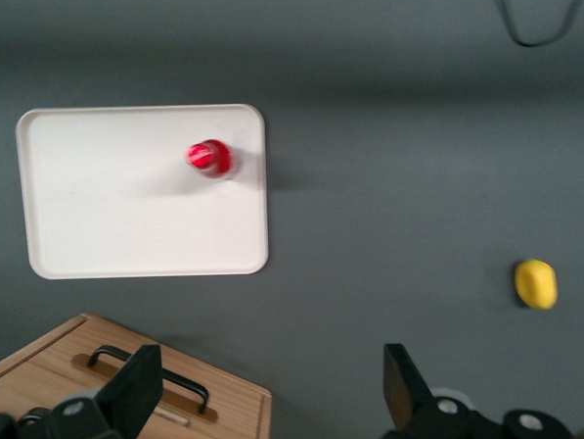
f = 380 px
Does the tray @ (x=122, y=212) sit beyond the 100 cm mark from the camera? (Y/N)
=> N
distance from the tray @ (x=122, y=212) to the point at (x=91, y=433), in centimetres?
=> Around 56.6 cm, point to point.
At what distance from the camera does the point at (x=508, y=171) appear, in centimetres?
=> It's 61.2 cm away.
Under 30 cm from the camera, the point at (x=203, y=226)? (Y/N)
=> N
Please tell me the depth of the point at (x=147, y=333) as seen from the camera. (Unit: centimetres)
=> About 62.3 cm.
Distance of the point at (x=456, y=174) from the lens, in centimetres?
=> Maybe 61.0 cm.
